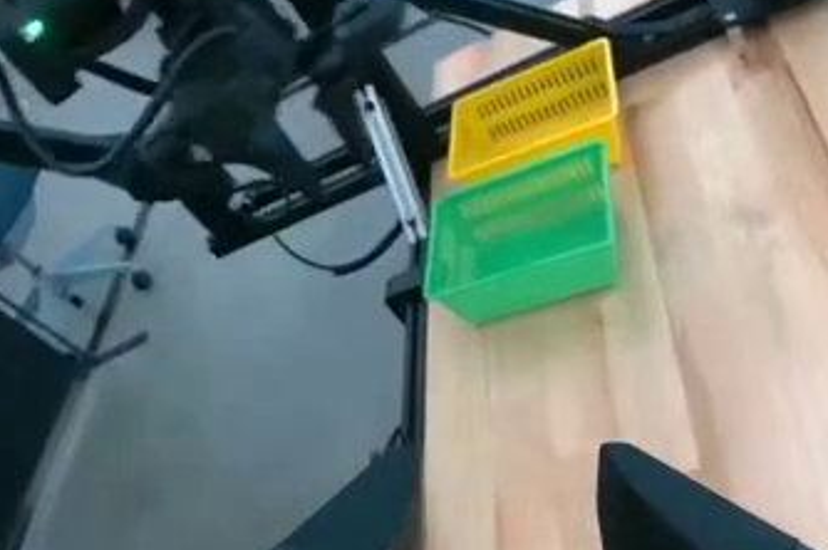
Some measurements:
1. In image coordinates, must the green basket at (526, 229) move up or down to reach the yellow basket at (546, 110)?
up
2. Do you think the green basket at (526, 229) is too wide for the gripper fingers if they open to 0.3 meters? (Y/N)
N
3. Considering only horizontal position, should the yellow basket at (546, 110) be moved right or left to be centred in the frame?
left
